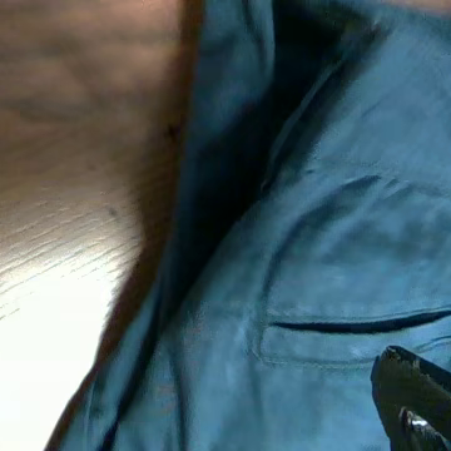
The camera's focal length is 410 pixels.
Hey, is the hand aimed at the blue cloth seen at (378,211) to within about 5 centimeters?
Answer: No
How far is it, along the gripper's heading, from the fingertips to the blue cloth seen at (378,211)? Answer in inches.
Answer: Approx. 4.4 inches
